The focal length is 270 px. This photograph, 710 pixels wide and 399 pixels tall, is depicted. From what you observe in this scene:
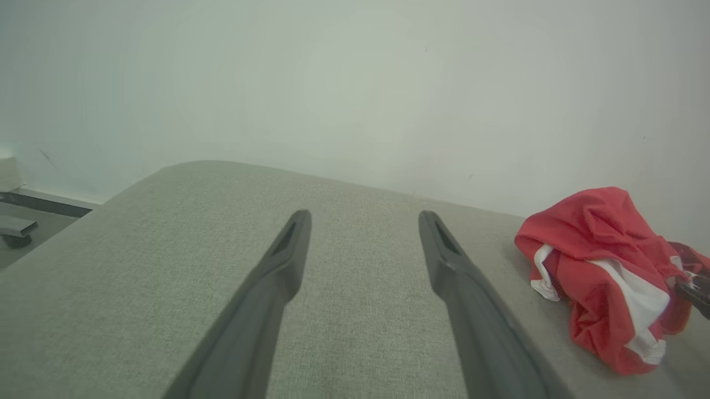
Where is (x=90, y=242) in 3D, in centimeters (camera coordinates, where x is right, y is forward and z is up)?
(-26.9, 25.6, -3.2)

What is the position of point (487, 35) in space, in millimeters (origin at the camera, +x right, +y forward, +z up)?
(258, 516, 347)

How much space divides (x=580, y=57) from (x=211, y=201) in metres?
0.744

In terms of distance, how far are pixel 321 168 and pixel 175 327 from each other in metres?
0.498

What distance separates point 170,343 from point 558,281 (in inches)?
14.42

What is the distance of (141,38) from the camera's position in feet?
1.708

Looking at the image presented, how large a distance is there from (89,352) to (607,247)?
44.1 centimetres

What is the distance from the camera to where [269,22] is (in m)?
0.510

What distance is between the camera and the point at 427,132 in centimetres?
60.8

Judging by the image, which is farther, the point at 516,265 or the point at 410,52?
the point at 410,52

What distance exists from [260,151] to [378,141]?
0.917 ft

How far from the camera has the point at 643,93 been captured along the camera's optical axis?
0.558m

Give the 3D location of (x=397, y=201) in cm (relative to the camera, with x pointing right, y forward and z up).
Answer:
(6.8, 43.7, 1.4)

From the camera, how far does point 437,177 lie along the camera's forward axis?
2.162 feet

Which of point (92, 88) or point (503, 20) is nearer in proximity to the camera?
point (503, 20)

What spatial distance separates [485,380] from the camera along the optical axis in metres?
0.059

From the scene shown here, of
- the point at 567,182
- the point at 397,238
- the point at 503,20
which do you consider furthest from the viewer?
the point at 567,182

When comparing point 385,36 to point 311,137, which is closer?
point 385,36

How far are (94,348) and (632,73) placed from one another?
3.093 feet

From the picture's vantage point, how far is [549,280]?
29.1 centimetres

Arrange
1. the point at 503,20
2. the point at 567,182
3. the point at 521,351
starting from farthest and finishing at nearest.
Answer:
the point at 567,182
the point at 503,20
the point at 521,351

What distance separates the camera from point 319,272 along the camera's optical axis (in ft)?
0.872

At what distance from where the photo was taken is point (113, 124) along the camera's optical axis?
23.75 inches
